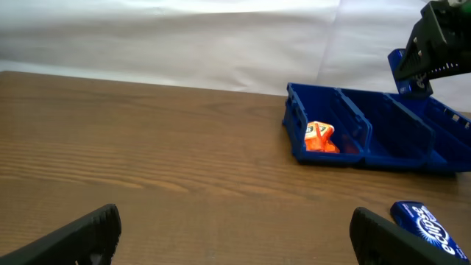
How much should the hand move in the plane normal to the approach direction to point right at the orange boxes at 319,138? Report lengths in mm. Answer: right: 126 mm and down: 105 mm
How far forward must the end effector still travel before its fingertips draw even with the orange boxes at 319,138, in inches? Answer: around 11.0 in
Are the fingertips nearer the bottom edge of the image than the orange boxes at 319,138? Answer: yes
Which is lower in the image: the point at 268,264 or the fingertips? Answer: the point at 268,264
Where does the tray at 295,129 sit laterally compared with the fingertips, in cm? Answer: right: 9.0 cm
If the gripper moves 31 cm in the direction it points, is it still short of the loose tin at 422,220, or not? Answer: no
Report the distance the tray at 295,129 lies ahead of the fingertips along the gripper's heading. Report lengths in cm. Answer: around 29.6 cm
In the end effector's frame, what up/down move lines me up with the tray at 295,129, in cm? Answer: down: 9.9 cm
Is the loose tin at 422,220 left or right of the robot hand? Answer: right
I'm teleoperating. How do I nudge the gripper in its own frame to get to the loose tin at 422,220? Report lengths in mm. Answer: right: 220 mm, down: 144 mm and forward: 149 mm
